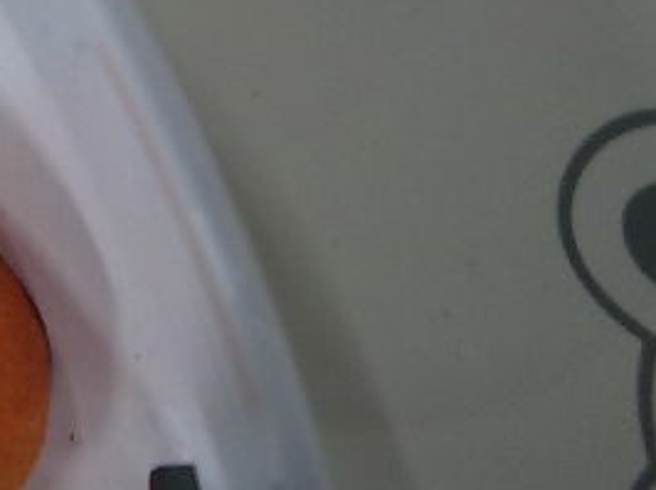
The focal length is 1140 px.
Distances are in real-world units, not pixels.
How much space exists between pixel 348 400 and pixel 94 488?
0.158 feet

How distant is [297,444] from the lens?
118mm

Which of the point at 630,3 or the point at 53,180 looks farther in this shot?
the point at 53,180

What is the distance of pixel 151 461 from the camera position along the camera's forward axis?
19.2cm

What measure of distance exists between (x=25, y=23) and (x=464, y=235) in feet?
0.26

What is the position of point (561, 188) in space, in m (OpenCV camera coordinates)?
(0.032, -0.008, 0.163)

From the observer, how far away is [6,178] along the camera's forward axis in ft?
0.66

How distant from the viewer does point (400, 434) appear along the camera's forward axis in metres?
0.21

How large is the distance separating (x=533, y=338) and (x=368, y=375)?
0.04 meters

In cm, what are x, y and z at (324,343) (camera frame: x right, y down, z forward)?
(-0.1, 1.8, 21.2)

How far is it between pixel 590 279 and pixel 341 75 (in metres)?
0.05

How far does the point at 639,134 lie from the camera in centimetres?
15.1

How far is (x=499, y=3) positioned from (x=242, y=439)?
0.07 metres

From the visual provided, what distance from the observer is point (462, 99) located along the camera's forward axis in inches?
6.58

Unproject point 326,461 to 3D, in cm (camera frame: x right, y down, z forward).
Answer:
(-0.1, 4.1, 22.7)

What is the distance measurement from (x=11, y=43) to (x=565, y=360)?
103 mm

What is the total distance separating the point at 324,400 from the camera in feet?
0.72

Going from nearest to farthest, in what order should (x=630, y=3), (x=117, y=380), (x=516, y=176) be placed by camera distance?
(x=630, y=3), (x=516, y=176), (x=117, y=380)

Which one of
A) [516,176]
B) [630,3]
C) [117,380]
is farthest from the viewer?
[117,380]

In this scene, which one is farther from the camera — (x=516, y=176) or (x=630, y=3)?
(x=516, y=176)

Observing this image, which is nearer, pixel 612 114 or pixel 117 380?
pixel 612 114

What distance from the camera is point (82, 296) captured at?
0.628 feet

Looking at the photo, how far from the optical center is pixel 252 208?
20.9 centimetres
